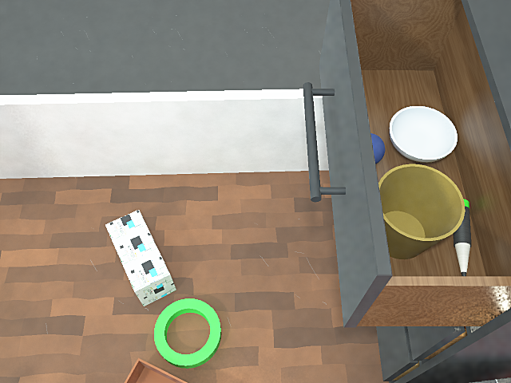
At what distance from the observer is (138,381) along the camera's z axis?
78.3 centimetres

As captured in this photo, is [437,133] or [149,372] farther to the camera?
[149,372]

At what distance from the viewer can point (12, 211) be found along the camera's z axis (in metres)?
0.941

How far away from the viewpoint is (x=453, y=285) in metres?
0.390

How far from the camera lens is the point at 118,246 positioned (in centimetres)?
81.8

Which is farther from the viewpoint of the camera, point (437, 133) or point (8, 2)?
point (8, 2)

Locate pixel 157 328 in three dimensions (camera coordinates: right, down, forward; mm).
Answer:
(-163, 228, 805)

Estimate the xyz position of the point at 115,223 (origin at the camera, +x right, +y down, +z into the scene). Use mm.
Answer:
(-244, 55, 841)

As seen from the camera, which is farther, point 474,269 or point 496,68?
point 474,269

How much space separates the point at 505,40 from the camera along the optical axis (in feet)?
1.559

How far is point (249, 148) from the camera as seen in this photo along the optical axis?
36.22 inches

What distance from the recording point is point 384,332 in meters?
0.771

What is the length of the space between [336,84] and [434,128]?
0.159 meters

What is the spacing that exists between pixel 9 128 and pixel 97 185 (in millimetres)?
197

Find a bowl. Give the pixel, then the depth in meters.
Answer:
[422,134], 0.612 meters

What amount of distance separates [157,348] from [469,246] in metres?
0.512

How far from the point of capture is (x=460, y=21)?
0.588 meters

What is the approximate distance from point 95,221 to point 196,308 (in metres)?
0.273
